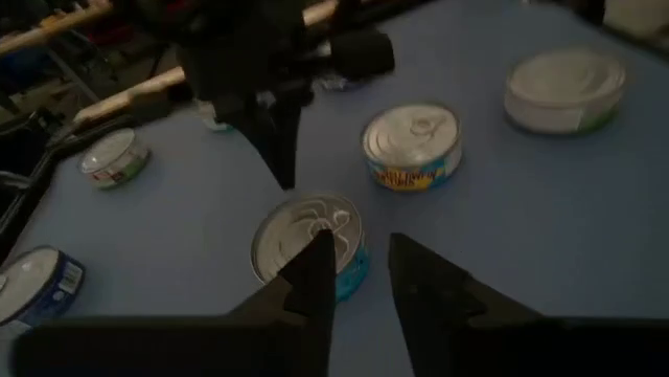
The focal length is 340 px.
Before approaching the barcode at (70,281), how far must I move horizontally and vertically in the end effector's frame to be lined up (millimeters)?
left by 269 millimeters / down by 137 millimeters
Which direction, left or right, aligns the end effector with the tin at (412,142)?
right
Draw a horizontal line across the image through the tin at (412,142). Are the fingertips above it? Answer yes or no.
no
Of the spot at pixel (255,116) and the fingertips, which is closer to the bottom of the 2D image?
the fingertips
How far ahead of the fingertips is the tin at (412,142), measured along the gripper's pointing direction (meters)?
0.178 meters
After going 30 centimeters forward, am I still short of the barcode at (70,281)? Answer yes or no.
no
